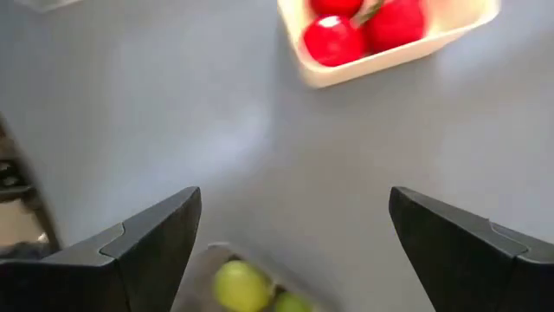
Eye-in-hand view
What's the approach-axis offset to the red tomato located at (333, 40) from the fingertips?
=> approx. 20.5 cm
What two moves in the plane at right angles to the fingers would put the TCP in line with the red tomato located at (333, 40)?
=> 4.6 cm to the right; 6.6 cm up
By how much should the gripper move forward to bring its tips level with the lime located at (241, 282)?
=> approx. 12.0 cm
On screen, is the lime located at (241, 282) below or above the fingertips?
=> below
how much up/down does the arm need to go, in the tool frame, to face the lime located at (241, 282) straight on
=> 15.9 cm down
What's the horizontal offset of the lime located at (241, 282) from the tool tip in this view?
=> 4.6 cm to the left
